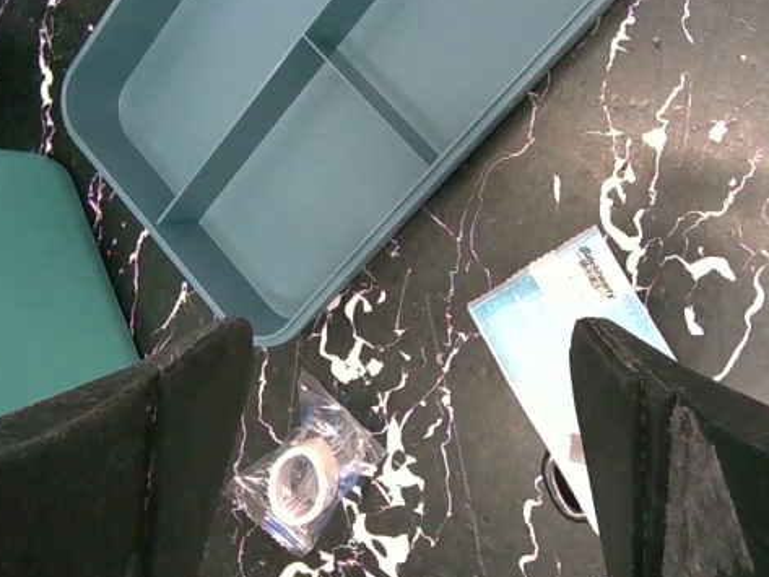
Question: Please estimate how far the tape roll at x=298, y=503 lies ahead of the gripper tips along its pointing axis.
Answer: 0.5 inches

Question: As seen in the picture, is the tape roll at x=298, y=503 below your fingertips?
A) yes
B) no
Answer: A

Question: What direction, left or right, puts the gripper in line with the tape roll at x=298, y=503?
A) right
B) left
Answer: B

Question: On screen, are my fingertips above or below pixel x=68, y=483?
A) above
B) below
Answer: A

